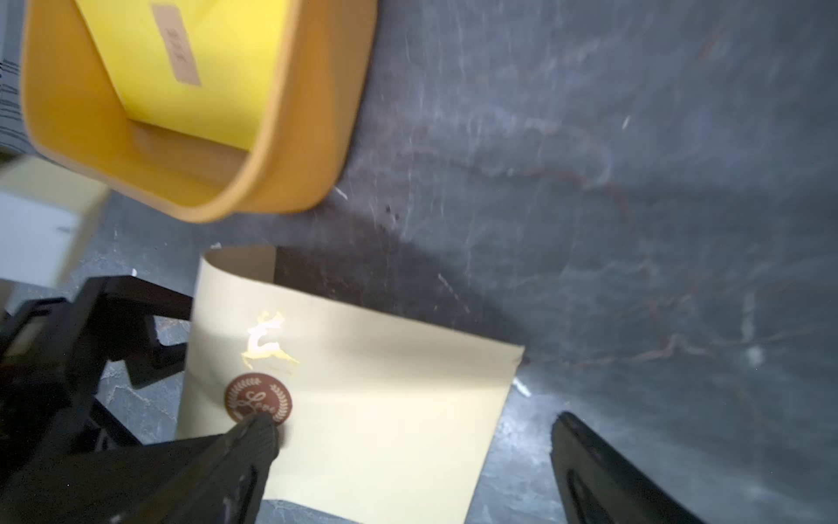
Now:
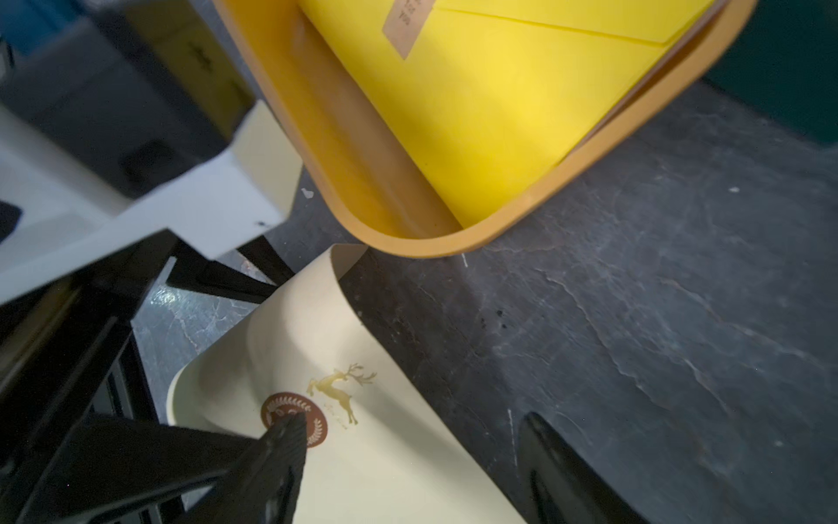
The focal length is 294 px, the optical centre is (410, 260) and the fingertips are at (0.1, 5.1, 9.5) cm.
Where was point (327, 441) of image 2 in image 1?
[294, 400]
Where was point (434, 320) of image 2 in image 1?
[351, 257]
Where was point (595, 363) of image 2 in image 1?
[471, 183]
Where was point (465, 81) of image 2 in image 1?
[238, 60]
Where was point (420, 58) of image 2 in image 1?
[207, 74]
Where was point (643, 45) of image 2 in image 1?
out of view
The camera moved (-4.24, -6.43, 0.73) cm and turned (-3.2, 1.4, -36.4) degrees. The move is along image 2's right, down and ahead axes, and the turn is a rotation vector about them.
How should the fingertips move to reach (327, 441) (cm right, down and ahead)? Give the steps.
Same point in image 1: (294, 400)
Lens distortion: small
Without the rotation = (294, 400) rotated by (3.2, -1.4, 36.4) degrees = (233, 286)
Shift in y = 286 − 441 = -155 px
Pixels from centre = 286 − 260 = 26 px
Depth = (focal length × move down − pixels from centre × move ahead) ÷ shift = (294 × (-6.43) − 26 × 0.73) ÷ (-155) = (-1890.42 − 18.98) ÷ (-155) = -1909.4 ÷ (-155) = 12.3 cm
Right of the camera ≈ -3.5 cm
Down from the camera ≈ 7.1 cm
Offset = (right, down, depth) − fingertips = (-3.5, 7.1, 12.3) − (0.1, 5.1, 9.5) = (-3.6, 2.0, 2.8) cm
If I closed now, would that point be between the fingertips? no
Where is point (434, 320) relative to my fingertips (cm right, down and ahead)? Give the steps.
Same point in image 1: (351, 257)
Lens distortion: small
Without the rotation = (351, 257) rotated by (3.2, -1.4, 36.4) degrees = (362, 205)
Shift in y = 205 − 320 = -115 px
Pixels from centre = 205 − 260 = -55 px
Depth = (focal length × move down − pixels from centre × move ahead) ÷ shift = (294 × (-6.43) − (-55) × 0.73) ÷ (-115) = (-1890.42 − (-40.15)) ÷ (-115) = -1850.27 ÷ (-115) = 16.1 cm
Right of the camera ≈ 1.3 cm
Down from the camera ≈ 3.1 cm
Offset = (right, down, depth) − fingertips = (1.3, 3.1, 16.1) − (0.1, 5.1, 9.5) = (1.2, -2.0, 6.6) cm
If I closed now, would that point be between the fingertips? no
